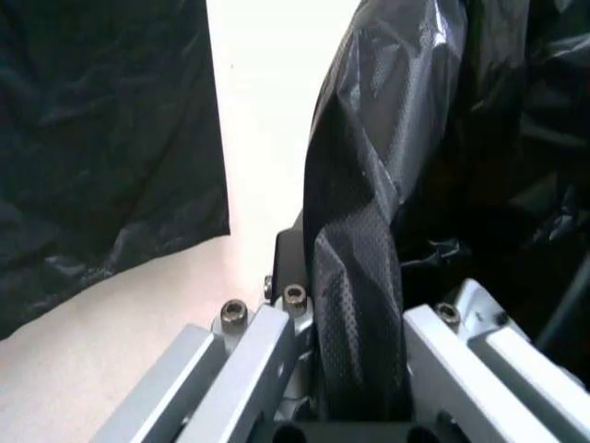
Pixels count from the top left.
[request] 54 centimetres — is point x=214, y=139 closer than that to the camera? (Y/N)
[reply] Y
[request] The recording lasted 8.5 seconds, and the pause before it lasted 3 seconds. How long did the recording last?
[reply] The recording lasted 8.5 seconds.
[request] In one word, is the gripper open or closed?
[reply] Open
[request] Please tell me whether point x=128, y=303 or the garbage bag at x=369, y=222 is farther from the camera.
[reply] point x=128, y=303
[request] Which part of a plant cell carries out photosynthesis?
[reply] The chloroplast
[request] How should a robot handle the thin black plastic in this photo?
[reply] Grip it gently and move slowly so that it doesn't tear or snag.
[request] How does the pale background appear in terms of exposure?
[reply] Bright, nearly washed out
